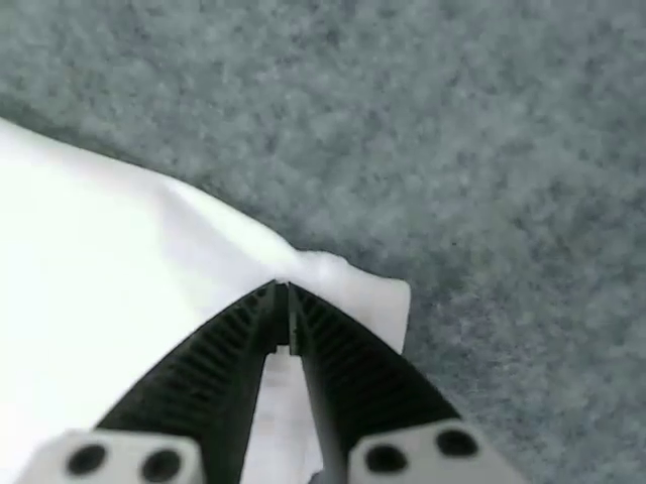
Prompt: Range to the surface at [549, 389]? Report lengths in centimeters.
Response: Its depth is about 13.9 centimeters.

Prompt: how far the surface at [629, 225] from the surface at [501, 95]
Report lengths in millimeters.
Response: Straight line: 50 millimeters.

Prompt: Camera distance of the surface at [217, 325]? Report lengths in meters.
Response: About 0.108 meters.

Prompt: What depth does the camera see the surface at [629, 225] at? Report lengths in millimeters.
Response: Estimated at 119 millimeters.

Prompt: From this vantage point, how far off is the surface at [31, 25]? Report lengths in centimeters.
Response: It's roughly 10.1 centimeters from the lens.

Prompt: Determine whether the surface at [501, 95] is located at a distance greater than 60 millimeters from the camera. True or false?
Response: True

